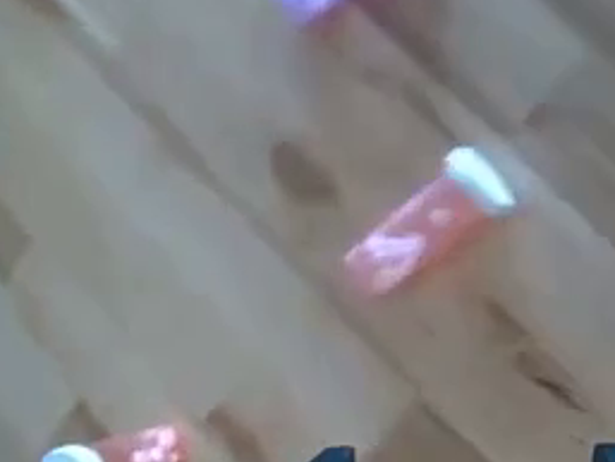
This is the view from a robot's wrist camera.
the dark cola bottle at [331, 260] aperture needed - Not in frame
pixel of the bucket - Not found
